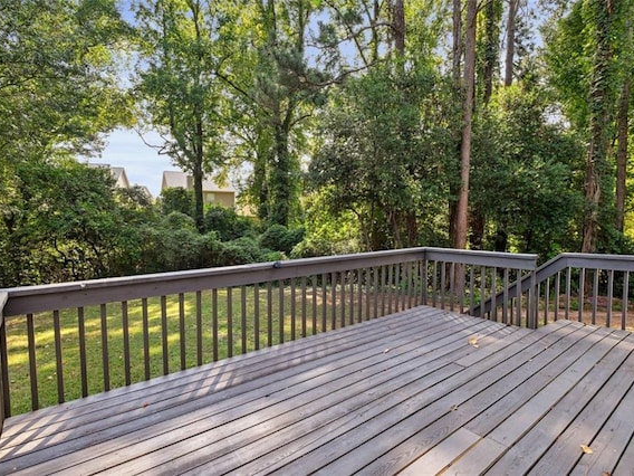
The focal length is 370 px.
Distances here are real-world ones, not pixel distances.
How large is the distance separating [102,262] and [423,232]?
8333 millimetres

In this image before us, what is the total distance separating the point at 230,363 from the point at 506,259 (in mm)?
2984

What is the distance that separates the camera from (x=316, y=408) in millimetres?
2215

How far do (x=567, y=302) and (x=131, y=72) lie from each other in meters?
15.8

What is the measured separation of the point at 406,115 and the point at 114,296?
21.3ft

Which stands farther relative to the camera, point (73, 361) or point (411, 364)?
point (73, 361)

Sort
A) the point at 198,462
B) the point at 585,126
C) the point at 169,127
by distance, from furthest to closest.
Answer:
1. the point at 169,127
2. the point at 585,126
3. the point at 198,462

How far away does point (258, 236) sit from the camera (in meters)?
13.5

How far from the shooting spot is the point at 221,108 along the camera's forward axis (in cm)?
1677

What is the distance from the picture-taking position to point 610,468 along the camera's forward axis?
1.68 metres

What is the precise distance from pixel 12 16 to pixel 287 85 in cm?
486

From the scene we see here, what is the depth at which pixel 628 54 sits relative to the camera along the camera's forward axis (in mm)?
7414

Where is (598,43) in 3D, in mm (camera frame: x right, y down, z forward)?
(5791, -4001, 7557)

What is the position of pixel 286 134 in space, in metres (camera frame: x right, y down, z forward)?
(-1.29, -4.38, 15.90)

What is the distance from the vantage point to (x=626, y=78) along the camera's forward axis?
798 cm

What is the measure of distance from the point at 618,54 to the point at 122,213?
12.3 m

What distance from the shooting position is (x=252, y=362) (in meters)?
2.92

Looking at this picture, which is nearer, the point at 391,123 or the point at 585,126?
the point at 391,123

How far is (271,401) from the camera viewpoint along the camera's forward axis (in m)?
2.30

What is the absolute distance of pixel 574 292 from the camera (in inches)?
343

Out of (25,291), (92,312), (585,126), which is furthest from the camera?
(585,126)

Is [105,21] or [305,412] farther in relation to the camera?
[105,21]

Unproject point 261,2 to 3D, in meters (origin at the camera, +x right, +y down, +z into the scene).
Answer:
(-2.19, -9.34, 14.92)
